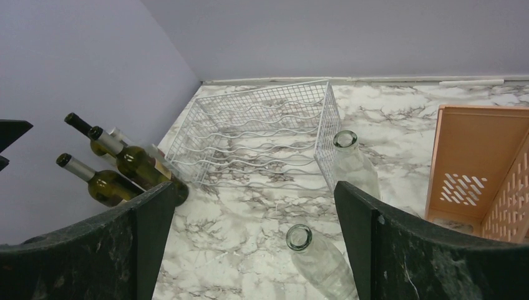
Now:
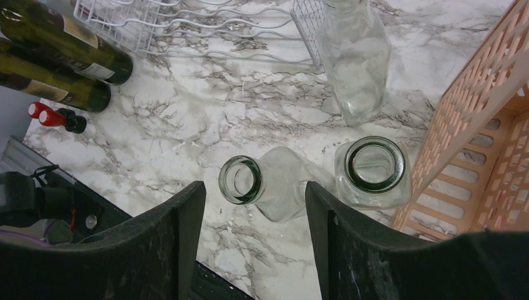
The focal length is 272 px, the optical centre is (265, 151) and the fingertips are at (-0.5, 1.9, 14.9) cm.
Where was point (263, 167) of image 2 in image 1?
[311, 232]
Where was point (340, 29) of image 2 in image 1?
[346, 163]
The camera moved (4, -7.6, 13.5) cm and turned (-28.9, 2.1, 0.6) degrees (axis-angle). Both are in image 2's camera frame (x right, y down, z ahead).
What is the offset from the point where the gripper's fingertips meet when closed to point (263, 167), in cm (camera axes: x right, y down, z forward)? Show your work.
Match in image 1: (311, 232)
Lens distortion: small
With the camera's turn undone = (311, 232) rotated by (28.9, -2.1, -0.6) degrees = (300, 91)
Shift in y = 91 - 167 = -76 px
Pixels from centre = 91 - 151 = -60 px
Depth = (focal length * move down - pixels from centre * move ahead) / shift = (272 * (-7.6) - (-60) * 13.5) / (-76) = (-2067.2 - (-810)) / (-76) = -1257.2 / (-76) = 16.5 cm
Right of the camera = (x - centre x) * depth / focal length = (263 - 265) * 16.5 / 272 = -0.1 cm
Down from the camera = (y - centre y) * depth / focal length = (167 - 151) * 16.5 / 272 = 1.0 cm
Offset = (right, down, depth) - fingertips = (-0.1, 1.0, 16.5) - (-0.5, 1.9, 14.9) = (0.4, -0.9, 1.6) cm
Between the fingers? no
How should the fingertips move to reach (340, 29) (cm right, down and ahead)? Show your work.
Match in image 1: (346, 163)
Lens distortion: small
With the camera's turn undone = (346, 163) rotated by (28.9, -2.1, -0.6) degrees = (343, 16)
Shift in y = 16 - 29 = -13 px
Pixels from centre = 16 - 151 = -135 px
Depth = (focal length * move down - pixels from centre * move ahead) / shift = (272 * (-7.6) - (-135) * 13.5) / (-13) = (-2067.2 - (-1822.5)) / (-13) = -244.7 / (-13) = 18.8 cm
Right of the camera = (x - centre x) * depth / focal length = (340 - 265) * 18.8 / 272 = 5.2 cm
Down from the camera = (y - centre y) * depth / focal length = (29 - 151) * 18.8 / 272 = -8.4 cm
Offset = (right, down, depth) - fingertips = (5.2, -8.4, 18.8) - (-0.5, 1.9, 14.9) = (5.7, -10.3, 3.9) cm
Between the fingers? no
